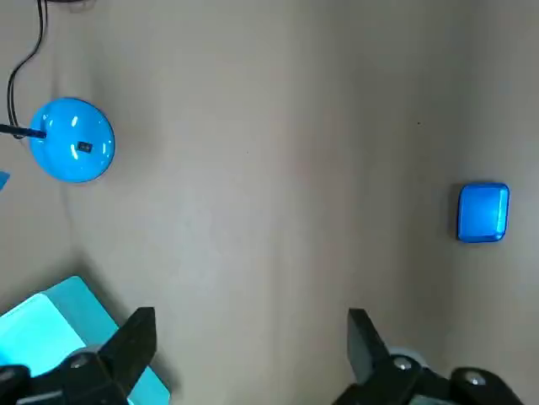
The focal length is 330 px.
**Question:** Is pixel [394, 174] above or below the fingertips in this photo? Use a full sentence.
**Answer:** In the photo, pixel [394, 174] is above the fingertips.

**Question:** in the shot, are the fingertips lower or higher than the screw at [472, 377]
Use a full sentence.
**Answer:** In the shot, the fingertips appear higher than the screw at [472, 377].

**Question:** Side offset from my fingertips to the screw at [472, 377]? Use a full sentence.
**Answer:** The off-center distance of the screw at [472, 377] from the gripper centerline is 6.5 cm to the right.

